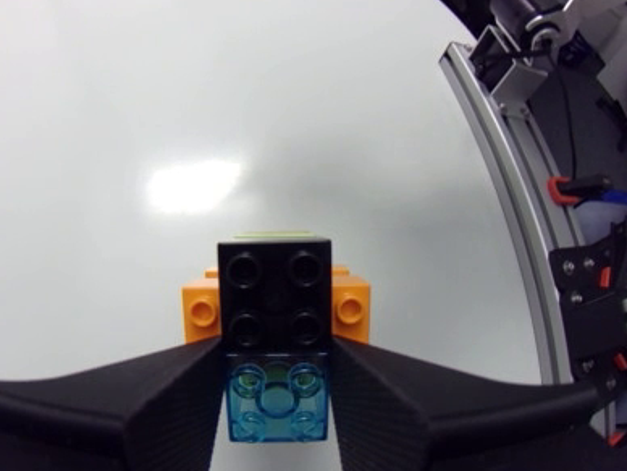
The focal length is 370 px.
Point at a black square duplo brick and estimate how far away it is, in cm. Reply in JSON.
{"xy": [275, 271], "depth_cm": 10.6}
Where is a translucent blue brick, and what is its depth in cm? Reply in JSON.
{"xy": [275, 381], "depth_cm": 10.5}
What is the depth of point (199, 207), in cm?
27.9
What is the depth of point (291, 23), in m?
0.383
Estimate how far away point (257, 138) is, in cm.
30.9
